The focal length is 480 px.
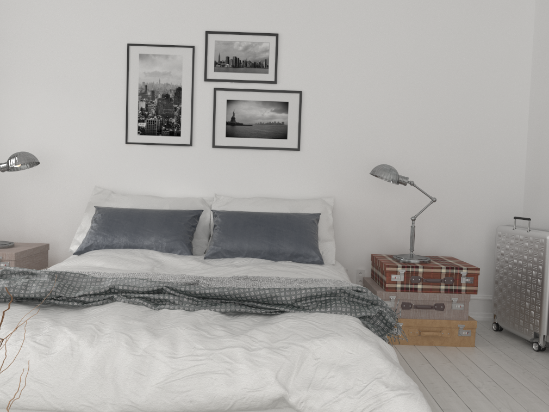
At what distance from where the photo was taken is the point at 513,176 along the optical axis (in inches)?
157

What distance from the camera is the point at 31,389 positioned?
165cm

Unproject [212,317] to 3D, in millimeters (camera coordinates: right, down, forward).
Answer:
(-259, 468, 2024)

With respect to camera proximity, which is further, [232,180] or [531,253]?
[232,180]

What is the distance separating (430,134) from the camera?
397 cm

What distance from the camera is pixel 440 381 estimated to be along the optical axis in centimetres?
273

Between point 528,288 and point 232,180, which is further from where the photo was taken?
point 232,180

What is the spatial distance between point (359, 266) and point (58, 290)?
252cm

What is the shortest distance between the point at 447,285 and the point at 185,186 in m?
2.16

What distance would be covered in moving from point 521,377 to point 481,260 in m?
1.36

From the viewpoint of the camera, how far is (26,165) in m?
3.58

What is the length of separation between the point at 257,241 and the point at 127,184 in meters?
1.35

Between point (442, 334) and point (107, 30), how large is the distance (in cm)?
347

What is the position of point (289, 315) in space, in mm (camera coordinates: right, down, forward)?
(63, 464, 2045)

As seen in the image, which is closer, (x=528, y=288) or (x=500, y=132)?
(x=528, y=288)

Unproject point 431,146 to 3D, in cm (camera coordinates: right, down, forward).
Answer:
(130, -49, 398)

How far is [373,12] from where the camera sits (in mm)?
3921

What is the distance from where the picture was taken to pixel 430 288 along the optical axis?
3.32 meters

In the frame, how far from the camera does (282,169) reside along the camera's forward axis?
157 inches

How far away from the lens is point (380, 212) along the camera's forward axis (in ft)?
13.1

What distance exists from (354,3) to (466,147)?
1490mm
